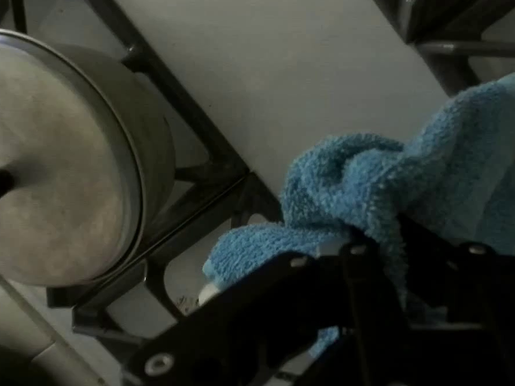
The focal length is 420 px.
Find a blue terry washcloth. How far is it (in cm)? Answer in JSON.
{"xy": [355, 184], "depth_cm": 13.9}
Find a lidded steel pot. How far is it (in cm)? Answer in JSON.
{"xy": [37, 143], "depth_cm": 23.8}
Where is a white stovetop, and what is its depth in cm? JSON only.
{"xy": [297, 56], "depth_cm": 28.7}
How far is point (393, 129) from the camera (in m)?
0.290
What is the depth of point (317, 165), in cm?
15.0
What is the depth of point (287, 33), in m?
0.282
